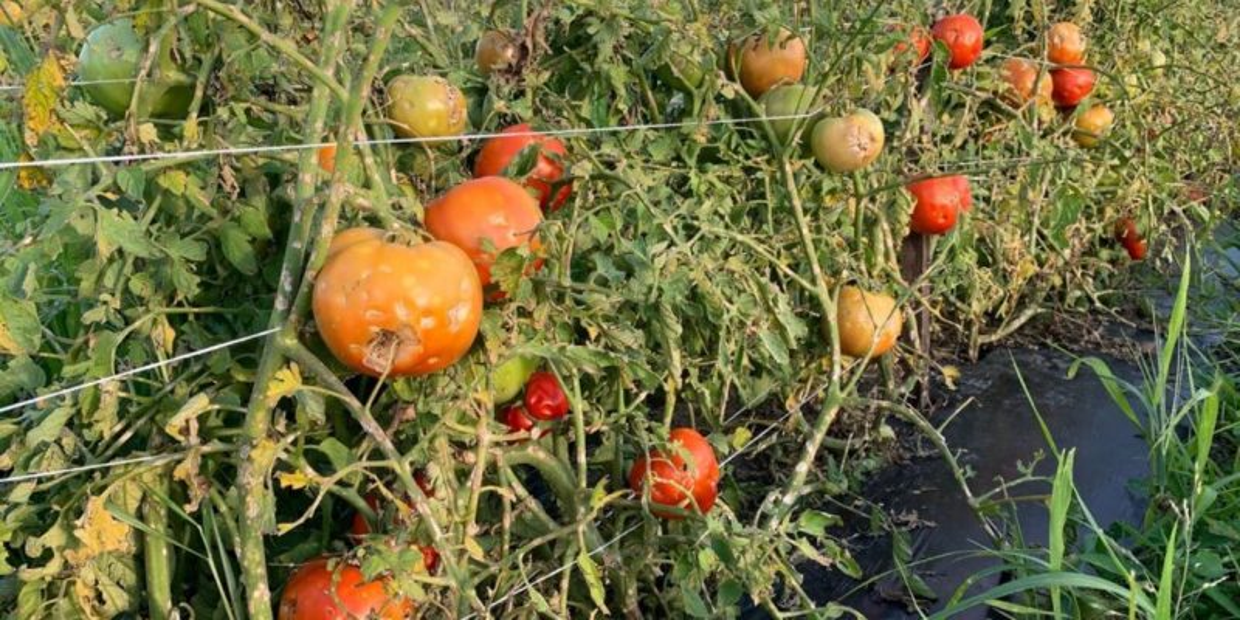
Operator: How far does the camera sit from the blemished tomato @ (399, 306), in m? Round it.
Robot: Approx. 0.84 m.
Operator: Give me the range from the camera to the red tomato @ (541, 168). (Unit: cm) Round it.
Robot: Approx. 108 cm.
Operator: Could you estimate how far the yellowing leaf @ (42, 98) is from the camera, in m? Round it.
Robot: Approx. 0.92 m.
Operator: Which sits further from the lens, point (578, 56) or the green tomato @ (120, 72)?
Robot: Point (578, 56).
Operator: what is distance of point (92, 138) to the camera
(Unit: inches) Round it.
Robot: Approx. 38 in.
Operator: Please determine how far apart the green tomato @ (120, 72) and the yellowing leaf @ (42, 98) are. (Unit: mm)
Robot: Approx. 50 mm.
